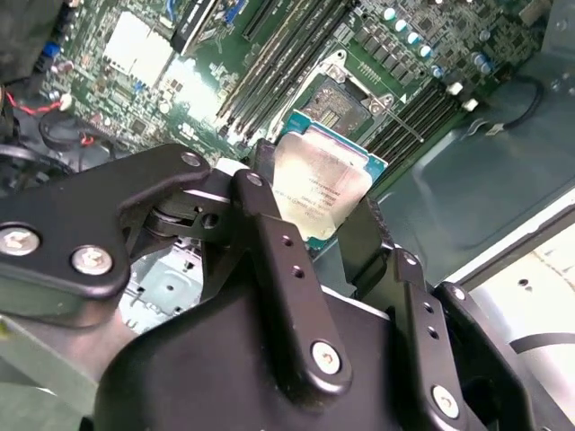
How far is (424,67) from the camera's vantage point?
0.29 m

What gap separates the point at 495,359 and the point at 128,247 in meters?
0.10

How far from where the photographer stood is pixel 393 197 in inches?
13.24

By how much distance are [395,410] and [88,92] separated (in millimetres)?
343

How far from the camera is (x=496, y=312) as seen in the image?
0.38 meters

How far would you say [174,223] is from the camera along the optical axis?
0.10 meters

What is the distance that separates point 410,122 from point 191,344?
11.77 inches

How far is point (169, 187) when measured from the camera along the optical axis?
9.5 centimetres

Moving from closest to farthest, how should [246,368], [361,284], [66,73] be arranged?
[246,368]
[361,284]
[66,73]

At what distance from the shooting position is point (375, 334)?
8.8cm

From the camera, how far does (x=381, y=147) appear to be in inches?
12.83

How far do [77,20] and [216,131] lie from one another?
0.14 m

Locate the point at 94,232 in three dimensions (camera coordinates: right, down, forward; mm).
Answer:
(-38, 4, 70)

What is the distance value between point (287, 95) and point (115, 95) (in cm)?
15.2

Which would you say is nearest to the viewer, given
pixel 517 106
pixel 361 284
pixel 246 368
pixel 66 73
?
pixel 246 368

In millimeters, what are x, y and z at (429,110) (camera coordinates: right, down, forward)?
(124, -88, 306)

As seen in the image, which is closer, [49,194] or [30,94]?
[49,194]

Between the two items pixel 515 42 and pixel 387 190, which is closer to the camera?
pixel 515 42

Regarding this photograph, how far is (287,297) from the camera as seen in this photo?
7.3 centimetres

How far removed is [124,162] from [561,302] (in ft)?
1.58

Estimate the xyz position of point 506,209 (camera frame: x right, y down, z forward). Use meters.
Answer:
(0.138, -0.002, 0.221)

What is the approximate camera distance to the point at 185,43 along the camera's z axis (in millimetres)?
225
